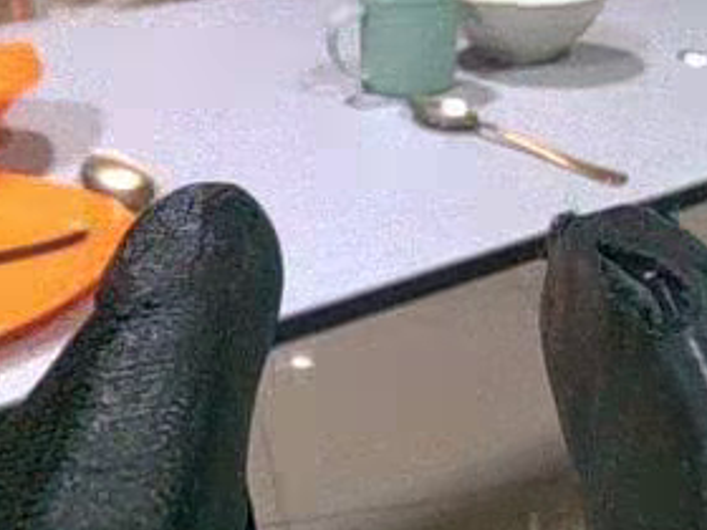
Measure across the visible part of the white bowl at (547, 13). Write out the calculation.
Physical size ≈ 10.2 cm
Endpoints: (465, 13), (597, 13)
Size in the image = 597 - 465 = 132 px
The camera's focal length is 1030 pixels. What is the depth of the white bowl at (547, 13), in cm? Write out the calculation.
Depth = focal length · physical size / size in the image = 1030 · 10.2 / 132 = 79.6 cm
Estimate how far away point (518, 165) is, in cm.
60.5
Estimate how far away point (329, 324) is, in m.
0.45
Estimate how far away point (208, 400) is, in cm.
6.7
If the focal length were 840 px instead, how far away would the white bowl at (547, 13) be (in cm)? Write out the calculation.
Depth = focal length · physical size / size in the image = 840 · 10.2 / 132 = 64.9 cm
